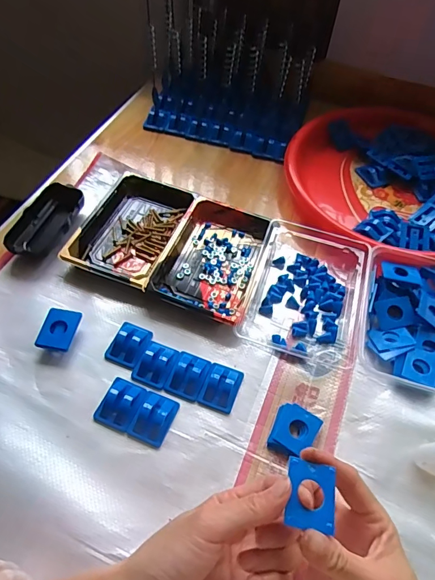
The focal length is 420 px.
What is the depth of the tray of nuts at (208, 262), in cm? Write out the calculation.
Edges: (224, 204), (190, 308)
Real size: about 12.7 cm
Size in pixels = sqrt((224 - 190)^2 + (308 - 204)^2) = 109 px
Distance from the camera = focal length * real size / size in pixels = 420 * 12.7 / 109 = 48.9 cm
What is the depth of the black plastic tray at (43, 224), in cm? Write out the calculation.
Edges: (75, 187), (16, 255)
Real size: about 10.7 cm
Size in pixels = sqrt((75 - 16)^2 + (255 - 187)^2) = 90 px
Distance from the camera = focal length * real size / size in pixels = 420 * 10.7 / 90 = 49.9 cm
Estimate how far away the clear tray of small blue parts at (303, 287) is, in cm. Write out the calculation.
Edges: (355, 241), (313, 375)
Real size: about 15.7 cm
Size in pixels = sqrt((355 - 313)^2 + (375 - 241)^2) = 140 px
Distance from the camera = focal length * real size / size in pixels = 420 * 15.7 / 140 = 47.1 cm
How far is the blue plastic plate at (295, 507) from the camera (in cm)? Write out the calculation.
Edges: (302, 459), (302, 530)
Real size: about 4.6 cm
Size in pixels = 530 - 459 = 71 px
Distance from the camera = focal length * real size / size in pixels = 420 * 4.6 / 71 = 27.2 cm
